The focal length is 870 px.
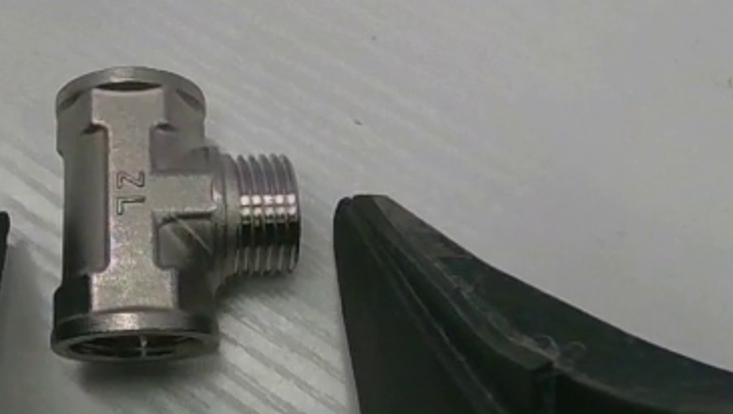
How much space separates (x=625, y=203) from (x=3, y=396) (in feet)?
0.372

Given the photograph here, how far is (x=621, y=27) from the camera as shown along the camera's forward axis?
0.179m

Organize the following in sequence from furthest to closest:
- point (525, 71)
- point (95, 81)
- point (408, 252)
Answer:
point (525, 71) → point (95, 81) → point (408, 252)

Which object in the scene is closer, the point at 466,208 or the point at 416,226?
the point at 416,226

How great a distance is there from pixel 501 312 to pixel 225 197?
0.053 metres

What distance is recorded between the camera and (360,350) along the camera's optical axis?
136mm

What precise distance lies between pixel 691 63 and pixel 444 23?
46 millimetres

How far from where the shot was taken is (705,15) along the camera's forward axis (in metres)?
0.182

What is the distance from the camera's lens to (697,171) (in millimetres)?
170

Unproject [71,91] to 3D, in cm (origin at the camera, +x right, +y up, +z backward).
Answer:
(-5.1, 2.0, -14.4)

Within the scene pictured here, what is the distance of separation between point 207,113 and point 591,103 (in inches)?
2.82

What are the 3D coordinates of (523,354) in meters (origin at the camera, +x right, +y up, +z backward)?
(0.014, -0.013, -0.087)

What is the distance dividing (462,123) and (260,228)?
49 mm

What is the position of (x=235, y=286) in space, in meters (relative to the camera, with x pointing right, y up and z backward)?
(-0.023, -0.014, -0.152)

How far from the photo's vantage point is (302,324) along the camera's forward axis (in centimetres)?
15.2

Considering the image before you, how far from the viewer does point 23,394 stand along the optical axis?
0.465ft

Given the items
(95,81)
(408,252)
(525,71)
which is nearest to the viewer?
(408,252)

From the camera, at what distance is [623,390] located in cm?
7.5

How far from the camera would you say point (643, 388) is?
0.076 metres

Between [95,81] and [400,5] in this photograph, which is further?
[400,5]

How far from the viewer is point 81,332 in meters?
0.125

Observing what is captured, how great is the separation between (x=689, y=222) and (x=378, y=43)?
0.063 meters
